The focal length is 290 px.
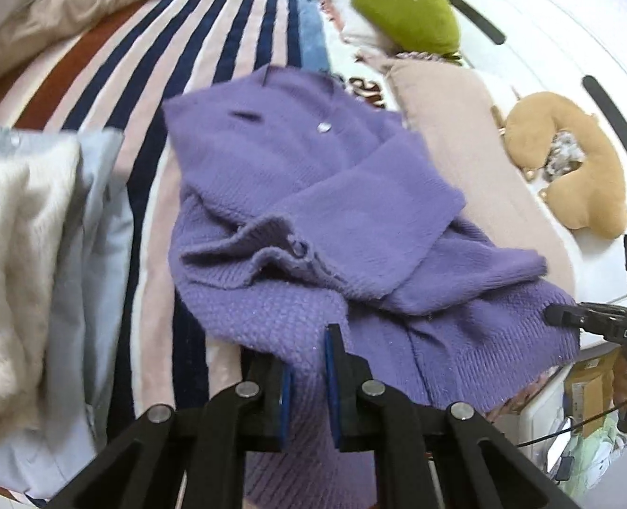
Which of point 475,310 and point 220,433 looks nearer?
point 220,433

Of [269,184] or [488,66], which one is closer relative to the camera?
[269,184]

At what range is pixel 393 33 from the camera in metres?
0.584

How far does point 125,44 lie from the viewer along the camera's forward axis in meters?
0.348

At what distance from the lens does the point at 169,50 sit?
15.00 inches

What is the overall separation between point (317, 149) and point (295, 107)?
0.107m

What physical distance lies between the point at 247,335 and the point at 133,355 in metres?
0.189

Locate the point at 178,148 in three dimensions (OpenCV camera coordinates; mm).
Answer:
(-150, -118, 283)

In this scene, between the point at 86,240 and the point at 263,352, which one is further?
the point at 86,240

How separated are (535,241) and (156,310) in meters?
0.577

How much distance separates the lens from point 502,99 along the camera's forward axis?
21.67 inches

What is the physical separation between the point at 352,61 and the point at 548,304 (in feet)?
2.100

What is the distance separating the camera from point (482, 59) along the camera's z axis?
2.225 feet

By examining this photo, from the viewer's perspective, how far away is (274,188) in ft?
0.913

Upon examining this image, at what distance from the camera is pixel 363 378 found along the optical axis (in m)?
0.085

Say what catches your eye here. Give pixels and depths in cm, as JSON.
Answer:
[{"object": "striped bed", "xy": [226, 24], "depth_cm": 47.2}, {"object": "purple knitted cardigan", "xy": [311, 204], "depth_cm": 27.3}]

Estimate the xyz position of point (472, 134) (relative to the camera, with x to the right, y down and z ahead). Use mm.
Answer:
(327, -247, 493)

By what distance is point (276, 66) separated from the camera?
42.8cm
